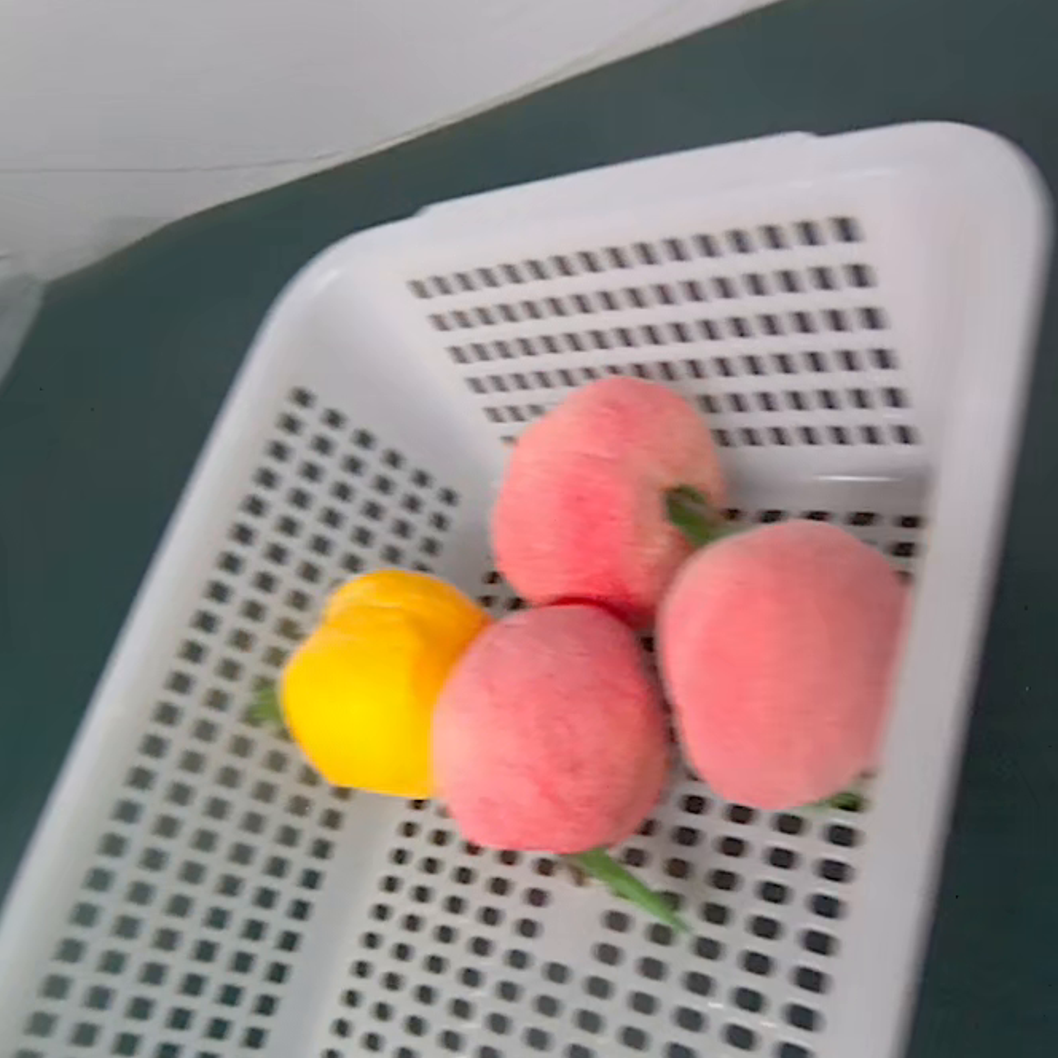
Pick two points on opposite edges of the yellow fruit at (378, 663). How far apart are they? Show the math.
Real size: about 6.8 cm
Edge pixels: (339, 784), (409, 572)
Size in pixels = sqrt((409 - 339)^2 + (784 - 572)^2) = 223 px
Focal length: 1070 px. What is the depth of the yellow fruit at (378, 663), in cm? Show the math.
Distance from the camera = focal length * real size / size in pixels = 1070 * 6.8 / 223 = 32.6 cm
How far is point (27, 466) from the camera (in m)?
0.69
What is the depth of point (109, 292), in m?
0.73
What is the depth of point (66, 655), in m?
0.57
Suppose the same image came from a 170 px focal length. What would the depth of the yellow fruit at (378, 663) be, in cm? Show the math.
Distance from the camera = focal length * real size / size in pixels = 170 * 6.8 / 223 = 5.2 cm
